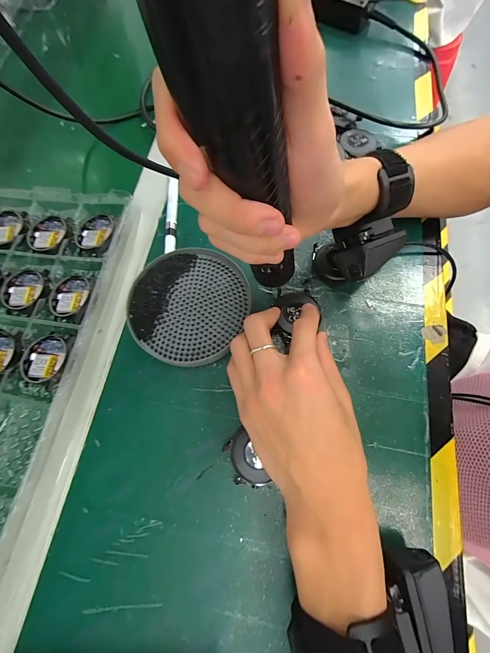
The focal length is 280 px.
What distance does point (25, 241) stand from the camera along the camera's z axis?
1.021ft

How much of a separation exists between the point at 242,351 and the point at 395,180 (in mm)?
168

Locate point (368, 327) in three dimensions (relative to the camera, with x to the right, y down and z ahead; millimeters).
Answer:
(115, 1, 261)

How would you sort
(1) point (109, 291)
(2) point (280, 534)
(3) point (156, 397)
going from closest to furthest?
(2) point (280, 534) < (3) point (156, 397) < (1) point (109, 291)

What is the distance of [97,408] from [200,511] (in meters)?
0.123

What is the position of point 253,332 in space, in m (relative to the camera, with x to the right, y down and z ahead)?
(0.006, 0.004, 0.203)

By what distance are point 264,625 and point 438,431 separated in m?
0.192

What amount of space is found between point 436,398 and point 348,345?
8.3cm

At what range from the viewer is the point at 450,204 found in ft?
0.876

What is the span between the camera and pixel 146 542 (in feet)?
0.699

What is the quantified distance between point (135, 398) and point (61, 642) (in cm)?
16.7

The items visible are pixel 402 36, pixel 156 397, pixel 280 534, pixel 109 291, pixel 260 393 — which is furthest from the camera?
pixel 402 36

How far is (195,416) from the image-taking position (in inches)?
9.51

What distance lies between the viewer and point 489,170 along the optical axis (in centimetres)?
24.6

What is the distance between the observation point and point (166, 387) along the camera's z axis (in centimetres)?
25.2

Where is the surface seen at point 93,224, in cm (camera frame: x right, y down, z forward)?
(-16.5, -11.2, 30.6)

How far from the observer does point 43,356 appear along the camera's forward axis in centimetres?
25.8

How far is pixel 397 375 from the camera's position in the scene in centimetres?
24.7

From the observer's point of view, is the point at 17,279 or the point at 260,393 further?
the point at 17,279

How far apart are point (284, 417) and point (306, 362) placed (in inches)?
1.49

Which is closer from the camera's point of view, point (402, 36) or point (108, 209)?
point (108, 209)

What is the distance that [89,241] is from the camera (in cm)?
29.4

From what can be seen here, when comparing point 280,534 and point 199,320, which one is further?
point 199,320
